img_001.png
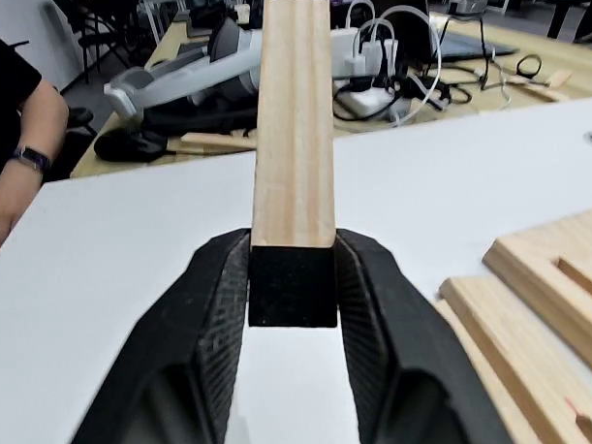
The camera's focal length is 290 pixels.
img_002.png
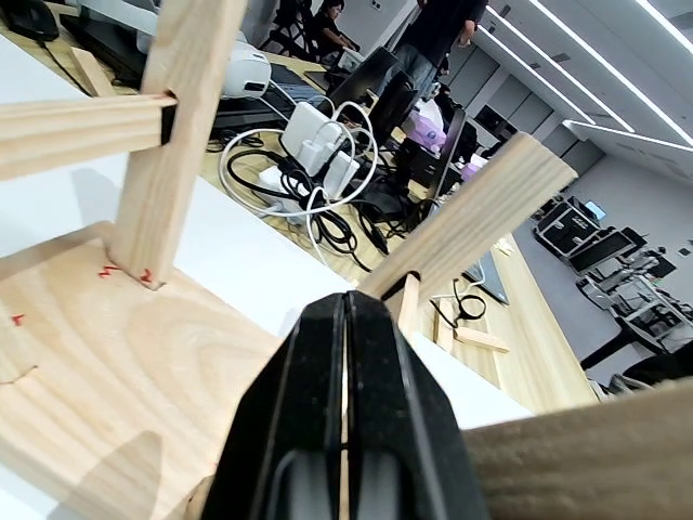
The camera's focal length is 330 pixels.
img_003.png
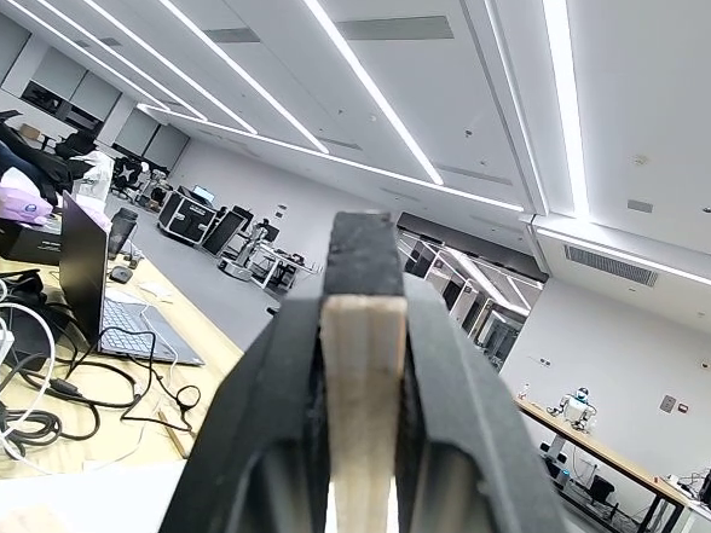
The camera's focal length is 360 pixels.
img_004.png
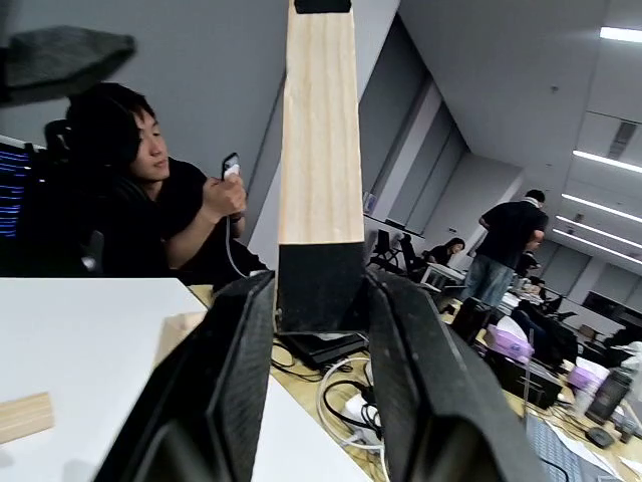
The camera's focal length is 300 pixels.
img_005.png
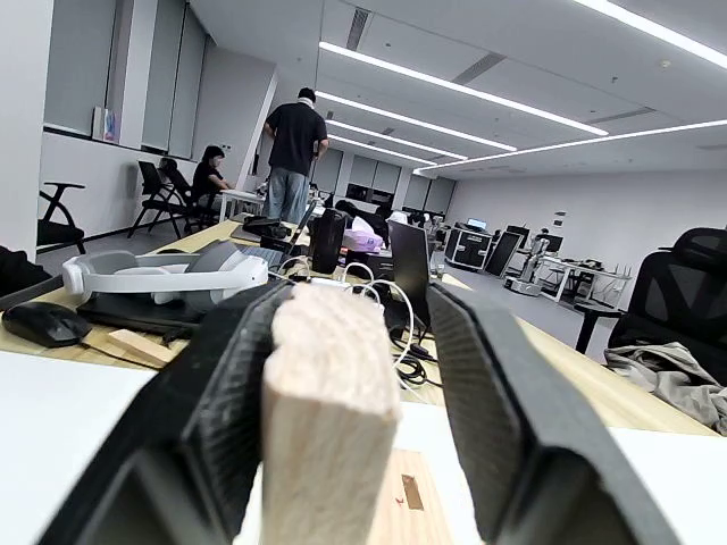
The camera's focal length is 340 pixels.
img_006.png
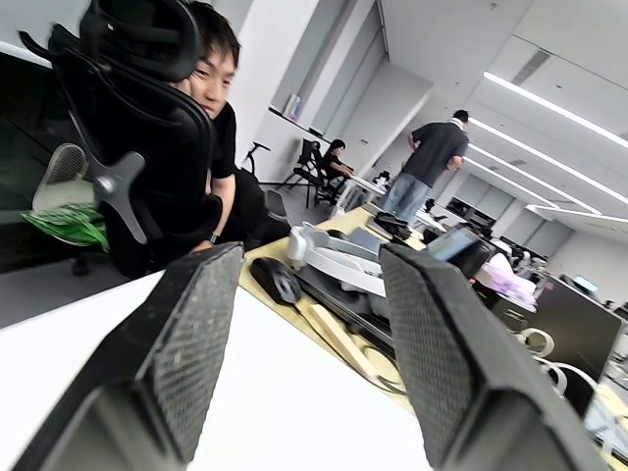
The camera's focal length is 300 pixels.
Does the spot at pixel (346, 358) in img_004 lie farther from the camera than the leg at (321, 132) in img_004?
yes
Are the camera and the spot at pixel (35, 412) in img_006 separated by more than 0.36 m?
no
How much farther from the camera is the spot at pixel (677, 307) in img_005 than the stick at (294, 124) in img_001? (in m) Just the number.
1.292
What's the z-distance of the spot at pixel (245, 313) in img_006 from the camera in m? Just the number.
0.406
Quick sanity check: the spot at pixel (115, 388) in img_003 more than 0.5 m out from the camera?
yes
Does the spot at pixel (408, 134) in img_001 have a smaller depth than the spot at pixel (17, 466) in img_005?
no
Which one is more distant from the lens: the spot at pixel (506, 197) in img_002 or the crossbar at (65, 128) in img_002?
spot at pixel (506, 197) in img_002
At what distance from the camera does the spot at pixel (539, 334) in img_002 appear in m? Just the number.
0.691
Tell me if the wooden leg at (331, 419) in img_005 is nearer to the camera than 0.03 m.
no
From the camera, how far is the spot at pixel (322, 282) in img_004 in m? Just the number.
0.095
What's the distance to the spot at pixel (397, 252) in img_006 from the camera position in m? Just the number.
0.087
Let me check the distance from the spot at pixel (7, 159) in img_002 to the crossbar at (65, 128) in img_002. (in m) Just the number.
0.024
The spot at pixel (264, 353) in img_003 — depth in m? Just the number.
0.063
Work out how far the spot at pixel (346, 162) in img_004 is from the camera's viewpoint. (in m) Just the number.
0.105
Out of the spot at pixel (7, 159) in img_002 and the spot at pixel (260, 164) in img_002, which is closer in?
spot at pixel (7, 159) in img_002
